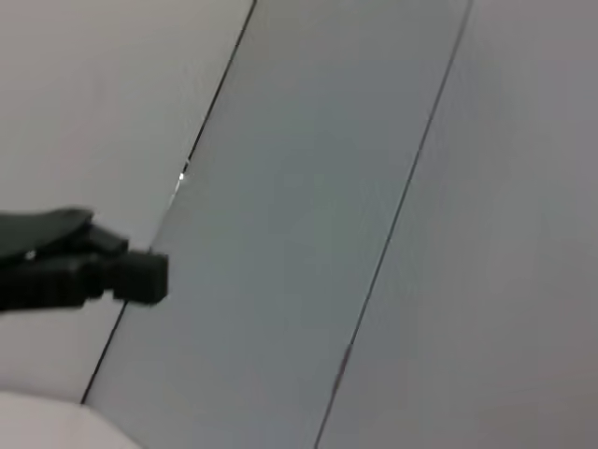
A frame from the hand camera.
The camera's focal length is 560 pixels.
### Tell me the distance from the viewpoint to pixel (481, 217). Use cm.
Approx. 54.4 cm

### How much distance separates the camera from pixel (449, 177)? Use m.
Approx. 0.583 m

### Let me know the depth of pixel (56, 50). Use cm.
Approx. 73.0 cm

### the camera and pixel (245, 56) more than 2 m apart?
No

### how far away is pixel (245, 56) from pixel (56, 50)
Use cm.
Approx. 28.5 cm

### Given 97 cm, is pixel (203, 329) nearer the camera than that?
Yes

